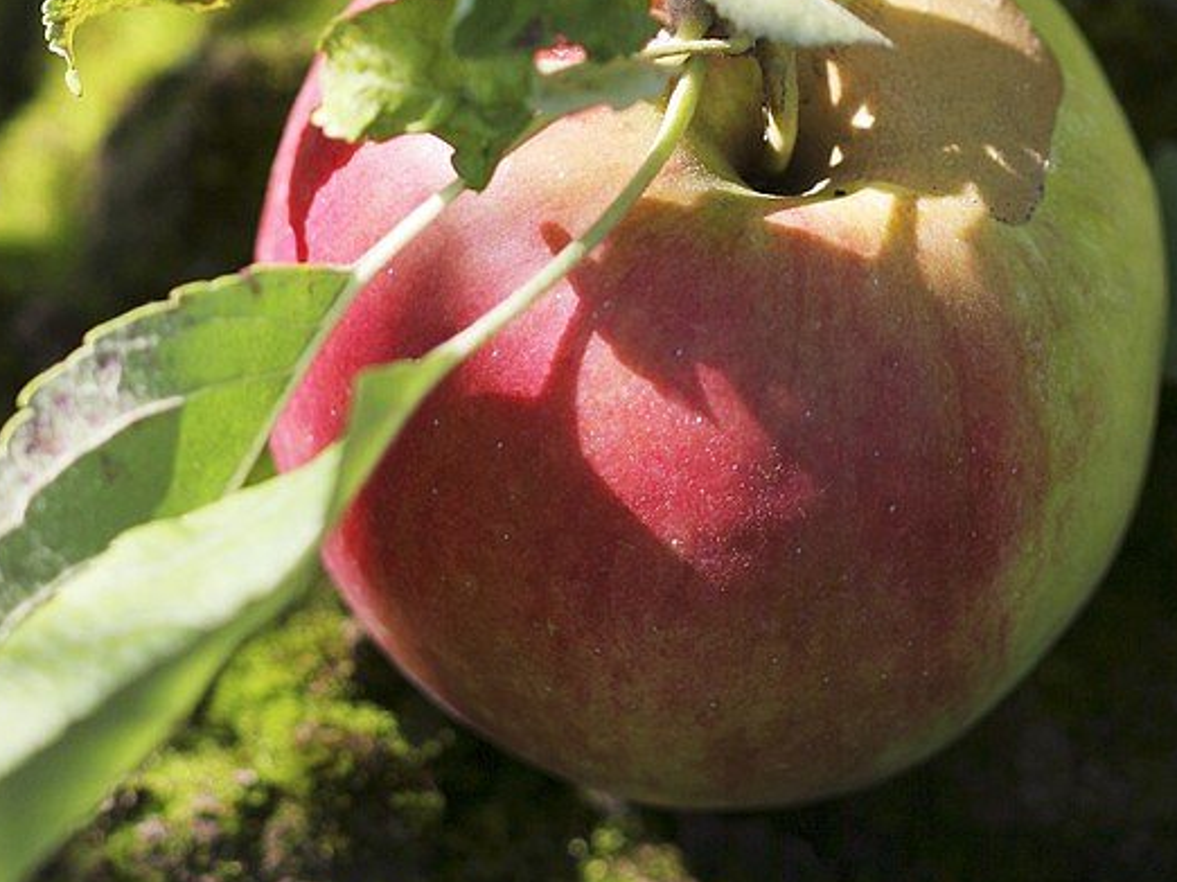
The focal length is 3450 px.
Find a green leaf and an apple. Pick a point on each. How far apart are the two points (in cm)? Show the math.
Green leaf: pixel (55, 519), depth ≈ 25.8 cm
Apple: pixel (756, 380), depth ≈ 27.1 cm
Difference across the image ≈ 5.4 cm
Depth difference = 27.1 - 25.8 = 1.3 cm
Total distance = sqrt(difference across the image^2 + depth difference^2) = sqrt(5.4^2 + 1.3^2) = 5.6 cm
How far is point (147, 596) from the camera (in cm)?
24.1
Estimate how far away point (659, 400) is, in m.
0.271
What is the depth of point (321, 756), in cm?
31.8
